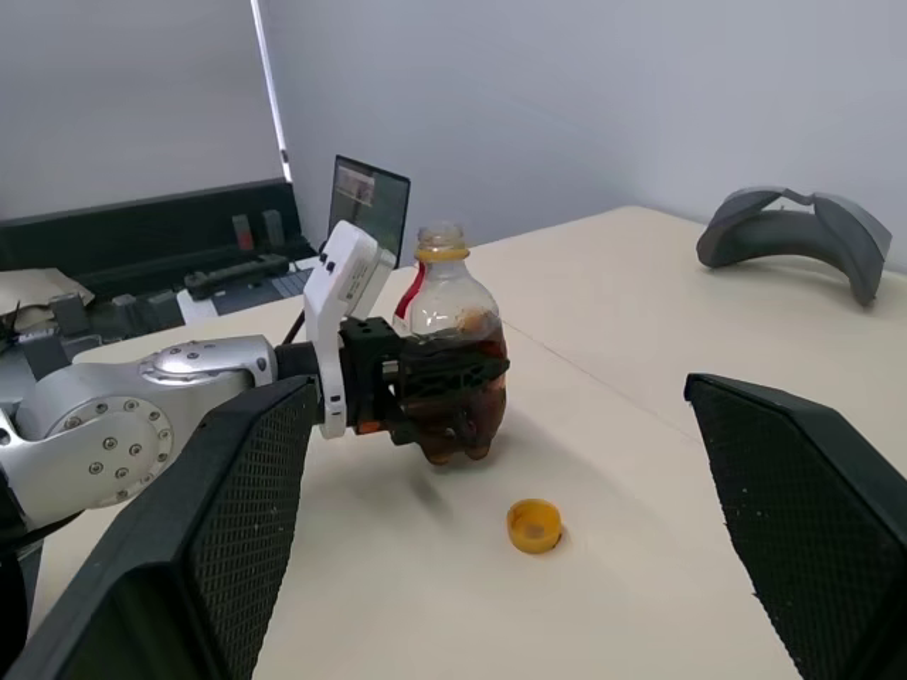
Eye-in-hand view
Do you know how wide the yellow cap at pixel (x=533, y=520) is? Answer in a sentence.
The yellow cap at pixel (x=533, y=520) is roughly 2.9 centimeters across.
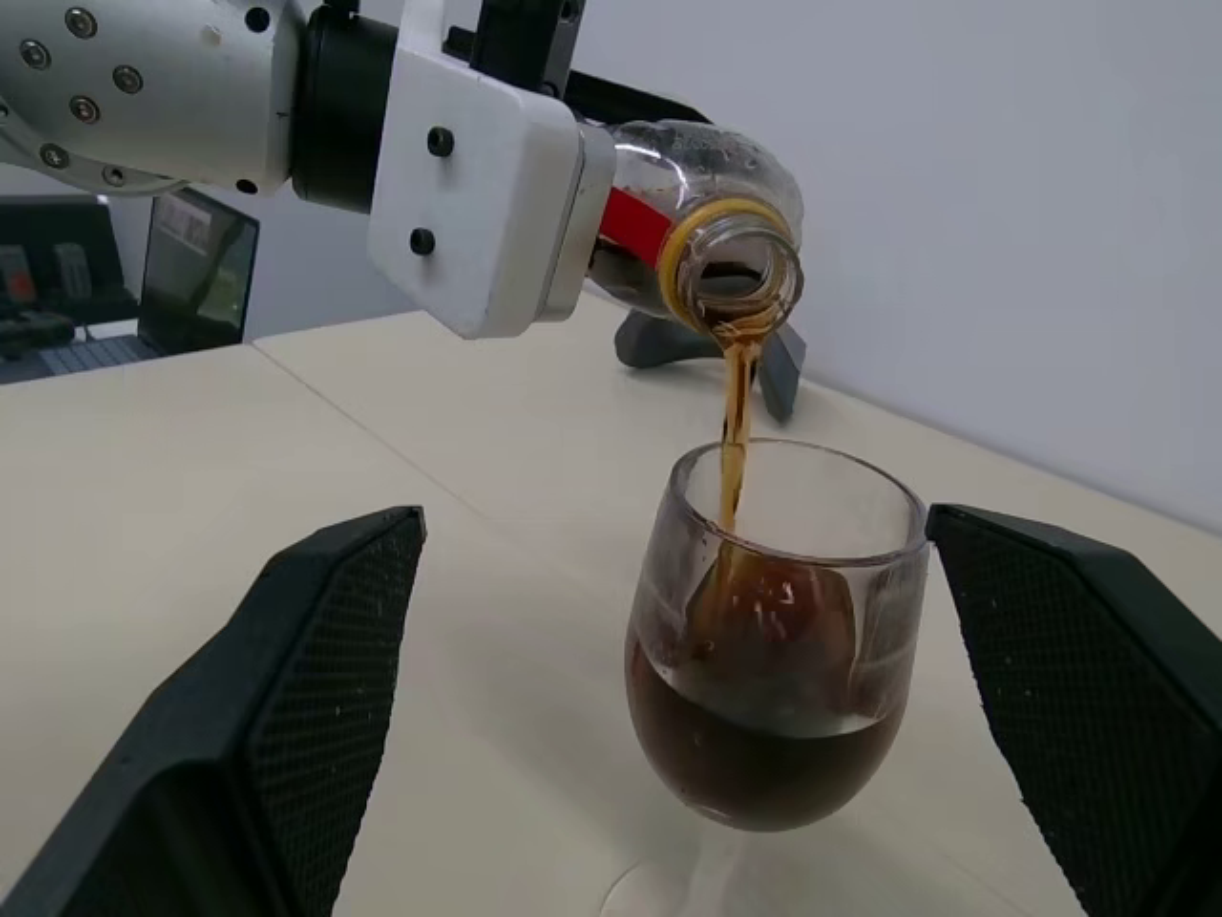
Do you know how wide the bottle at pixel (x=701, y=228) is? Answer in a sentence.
The bottle at pixel (x=701, y=228) is roughly 4.1 centimeters across.
